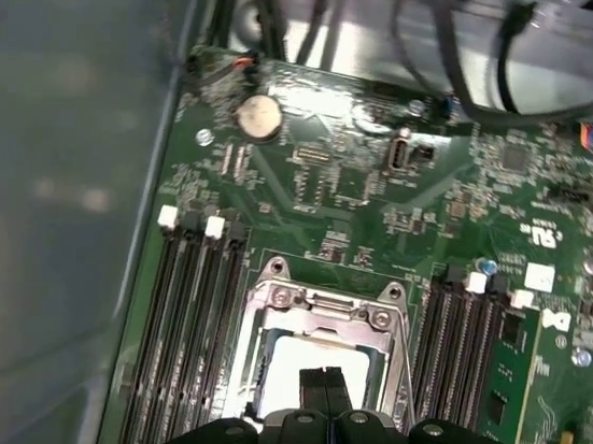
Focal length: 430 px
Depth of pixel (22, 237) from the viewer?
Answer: Roughly 4.4 in
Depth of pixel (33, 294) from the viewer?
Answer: Roughly 4.8 in
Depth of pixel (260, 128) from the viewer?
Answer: Roughly 7.7 in
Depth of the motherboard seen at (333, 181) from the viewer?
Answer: Roughly 7.9 in
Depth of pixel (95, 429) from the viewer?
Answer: Roughly 7.6 in
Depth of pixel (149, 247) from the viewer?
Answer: Roughly 7.8 in
